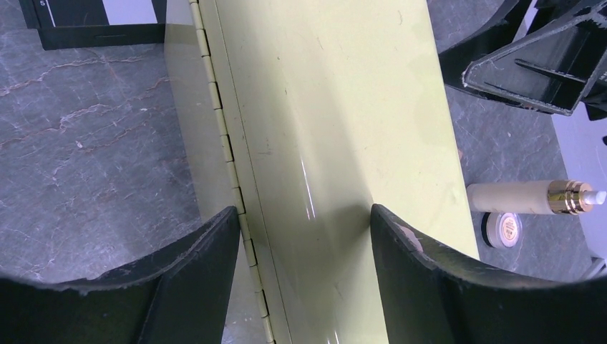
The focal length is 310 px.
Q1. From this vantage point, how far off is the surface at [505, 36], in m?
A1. Depth: 0.262 m.

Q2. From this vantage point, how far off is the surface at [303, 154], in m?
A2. Depth: 0.138 m.

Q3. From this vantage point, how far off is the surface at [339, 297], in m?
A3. Depth: 0.140 m.

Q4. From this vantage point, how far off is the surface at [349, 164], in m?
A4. Depth: 0.150 m.

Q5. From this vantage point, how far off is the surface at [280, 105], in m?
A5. Depth: 0.138 m.

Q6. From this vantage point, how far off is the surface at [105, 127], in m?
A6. Depth: 0.269 m.

